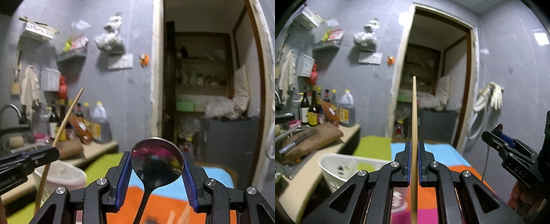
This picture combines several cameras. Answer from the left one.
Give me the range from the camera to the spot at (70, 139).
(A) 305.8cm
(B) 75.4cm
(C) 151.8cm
B
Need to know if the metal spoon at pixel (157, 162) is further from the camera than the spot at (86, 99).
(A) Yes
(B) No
B
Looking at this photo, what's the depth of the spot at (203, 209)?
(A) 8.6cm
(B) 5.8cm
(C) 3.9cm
B
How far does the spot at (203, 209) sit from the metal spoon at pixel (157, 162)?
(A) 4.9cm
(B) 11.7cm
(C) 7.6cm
A
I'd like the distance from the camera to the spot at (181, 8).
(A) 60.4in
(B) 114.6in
A
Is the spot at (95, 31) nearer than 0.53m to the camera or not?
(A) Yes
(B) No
B
